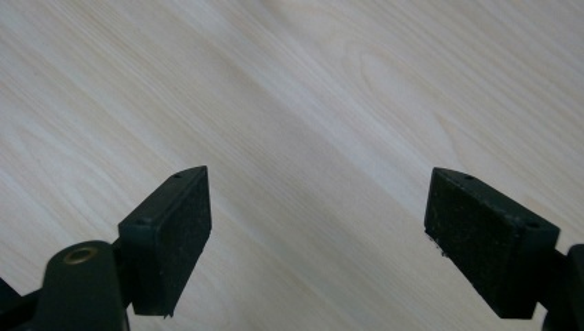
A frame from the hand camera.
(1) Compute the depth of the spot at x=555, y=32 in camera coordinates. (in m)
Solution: around 0.240 m
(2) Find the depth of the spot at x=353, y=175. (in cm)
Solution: around 20.2 cm
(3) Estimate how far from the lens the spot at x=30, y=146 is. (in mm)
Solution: around 183 mm
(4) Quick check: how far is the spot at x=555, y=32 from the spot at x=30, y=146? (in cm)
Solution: around 39.0 cm
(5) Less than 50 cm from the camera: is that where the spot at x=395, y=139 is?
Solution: yep
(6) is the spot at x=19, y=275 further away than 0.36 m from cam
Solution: nope
